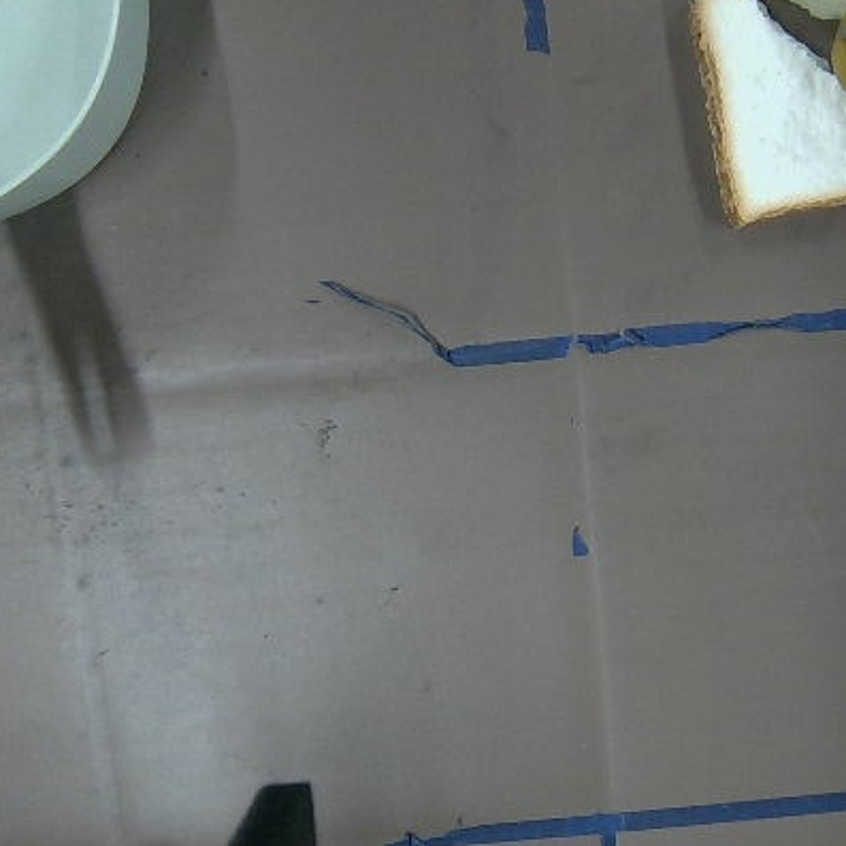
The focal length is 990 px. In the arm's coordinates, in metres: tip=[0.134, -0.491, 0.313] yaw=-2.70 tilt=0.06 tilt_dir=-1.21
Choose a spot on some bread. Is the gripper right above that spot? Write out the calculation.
Bread: at (787, 128)
Where the gripper would land: (563, 533)
Error right in the image ≈ 0.102 m
Error up in the image ≈ 0.183 m
Image right, in the arm's axes = (cos(yaw), sin(yaw)) = (cos(-2.70), sin(-2.70)) = (-0.904, -0.427)
Image up, in the arm's axes = (-sin(yaw), cos(yaw)) = (0.427, -0.904)
Move = error right × image right + error up × image up = 0.102 × (-0.904, -0.427) + 0.183 × (0.427, -0.904) = (-0.014, -0.209) m
New position = tip + move = (0.134, -0.491) + (-0.014, -0.209) = (0.120, -0.700) m
Distance to move = √((-0.014)² + (-0.209)²) = 0.209 m
Lined up (within 0.02 m)? 0.209 ≥ 0.02, so no
